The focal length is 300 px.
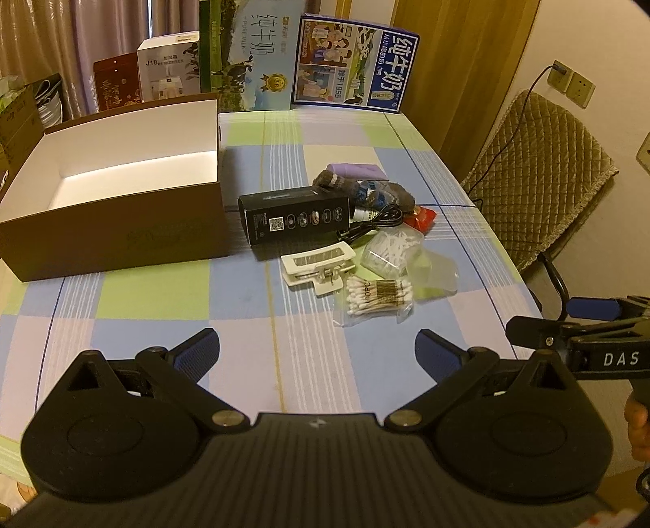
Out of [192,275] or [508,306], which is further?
[508,306]

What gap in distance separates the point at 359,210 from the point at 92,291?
1.240 ft

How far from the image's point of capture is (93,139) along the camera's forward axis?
1.268 ft

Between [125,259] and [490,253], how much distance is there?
1.738ft

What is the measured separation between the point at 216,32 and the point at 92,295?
1.688 feet

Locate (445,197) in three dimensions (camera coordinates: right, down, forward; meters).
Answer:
(0.231, -0.109, 0.510)

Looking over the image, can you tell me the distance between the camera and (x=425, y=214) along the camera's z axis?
43.5 centimetres

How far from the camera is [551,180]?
25.72 inches

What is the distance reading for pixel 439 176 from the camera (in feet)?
1.799

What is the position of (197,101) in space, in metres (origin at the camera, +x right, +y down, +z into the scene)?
(-0.192, -0.249, 0.410)

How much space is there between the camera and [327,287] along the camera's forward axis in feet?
1.128

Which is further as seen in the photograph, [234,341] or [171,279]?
[171,279]

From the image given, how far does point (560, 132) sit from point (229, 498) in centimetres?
98.1

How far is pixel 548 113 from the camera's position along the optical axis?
2.026 ft

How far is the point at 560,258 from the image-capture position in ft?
2.359

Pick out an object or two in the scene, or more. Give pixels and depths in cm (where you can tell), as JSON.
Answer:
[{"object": "black cable", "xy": [374, 226]}, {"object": "padded chair", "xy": [540, 175], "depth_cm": 68.9}, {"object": "white clip", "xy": [319, 266], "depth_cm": 33.4}, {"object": "grey sock", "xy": [366, 193], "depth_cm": 40.2}, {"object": "black carton", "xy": [295, 221], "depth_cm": 35.0}, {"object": "purple pack", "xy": [358, 171], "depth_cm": 48.3}]

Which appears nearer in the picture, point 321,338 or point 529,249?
point 321,338

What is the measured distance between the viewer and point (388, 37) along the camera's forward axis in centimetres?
54.0
